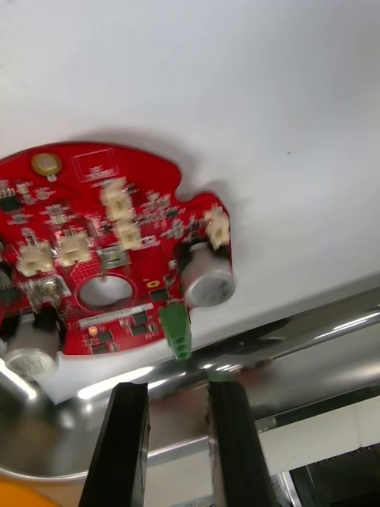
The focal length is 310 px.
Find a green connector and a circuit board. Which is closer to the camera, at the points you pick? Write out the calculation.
Green connector: at (176, 325), depth: about 11.3 cm
Circuit board: at (107, 242), depth: about 9.3 cm
Compare the depths: 9.3 < 11.3
Answer: circuit board
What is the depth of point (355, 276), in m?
0.129
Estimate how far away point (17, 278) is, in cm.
9.6
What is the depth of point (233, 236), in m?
0.112
